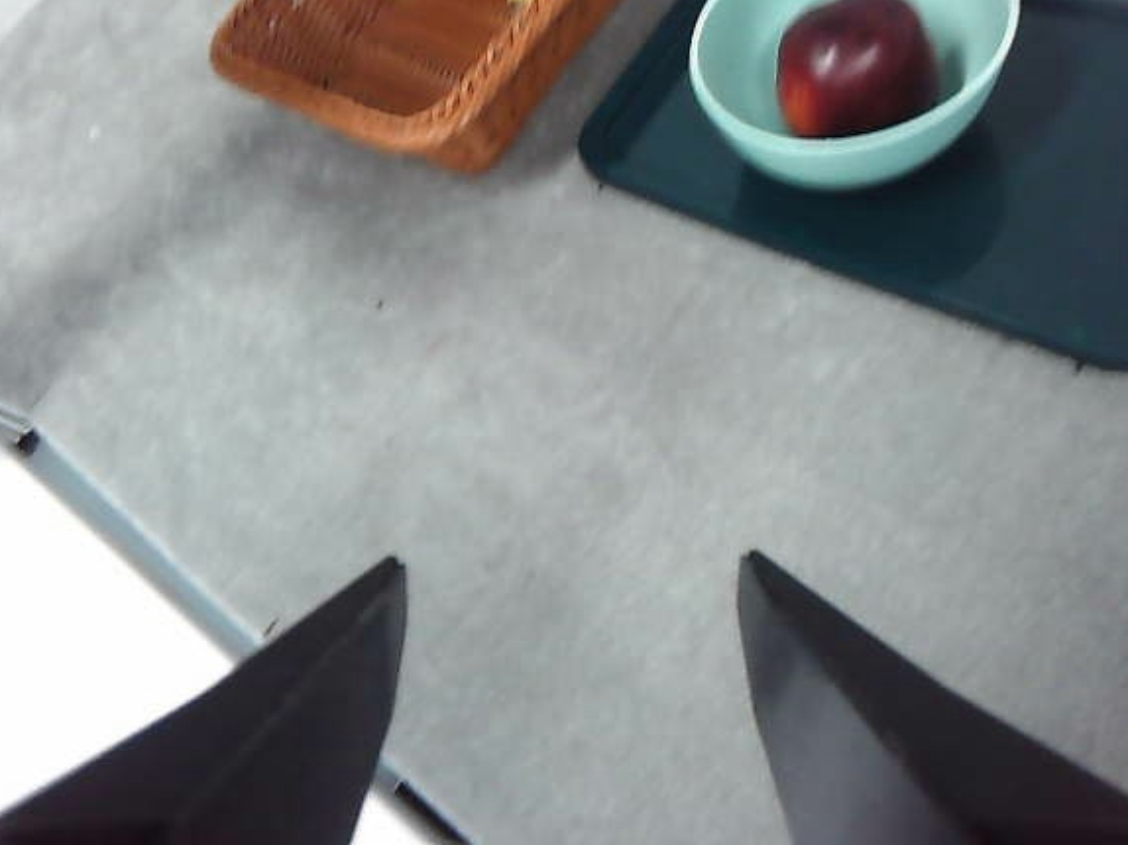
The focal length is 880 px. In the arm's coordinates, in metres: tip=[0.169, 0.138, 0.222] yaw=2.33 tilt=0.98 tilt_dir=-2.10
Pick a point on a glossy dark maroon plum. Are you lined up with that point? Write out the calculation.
Glossy dark maroon plum: at (857, 63)
Spot straight below the gripper: (804, 776)
Offset right in the picture ≈ 0.061 m
Offset up in the picture ≈ 0.237 m
Picture right, in the arm's axes = (cos(yaw), sin(yaw)) = (cos(2.33), sin(2.33)) = (-0.688, 0.725)
Picture up, in the arm's axes = (-sin(yaw), cos(yaw)) = (-0.725, -0.688)
Move = offset right × picture right + offset up × picture up = 0.061 × (-0.688, 0.725) + 0.237 × (-0.725, -0.688) = (-0.214, -0.119) m
Target = tip + move = (0.169, 0.138) + (-0.214, -0.119) = (-0.045, 0.019) m
Distance to move = √((-0.214)² + (-0.119)²) = 0.245 m
Lined up (within 0.02 m)? 0.245 ≥ 0.02, so no
